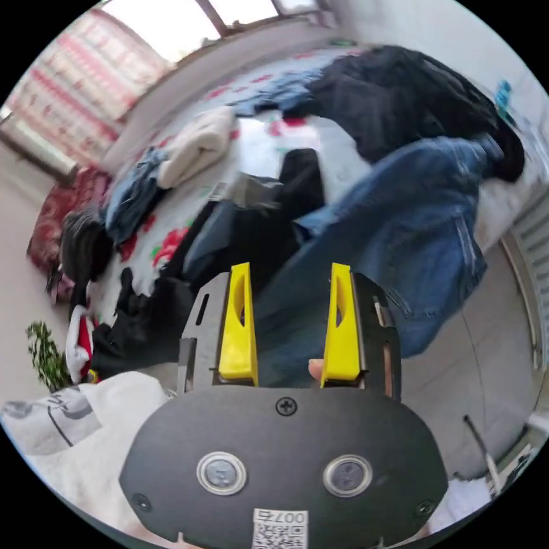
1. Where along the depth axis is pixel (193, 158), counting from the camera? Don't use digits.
Forty-seven centimetres
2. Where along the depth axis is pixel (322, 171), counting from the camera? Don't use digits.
Thirty-six centimetres
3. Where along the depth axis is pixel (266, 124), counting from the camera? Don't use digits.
Forty-nine centimetres
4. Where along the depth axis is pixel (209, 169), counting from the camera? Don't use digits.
Fifty-two centimetres
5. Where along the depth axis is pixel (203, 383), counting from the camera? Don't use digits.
Six centimetres
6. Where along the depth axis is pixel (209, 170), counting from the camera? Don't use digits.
Fifty-one centimetres
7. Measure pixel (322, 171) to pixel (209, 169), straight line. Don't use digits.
Thirty-eight centimetres
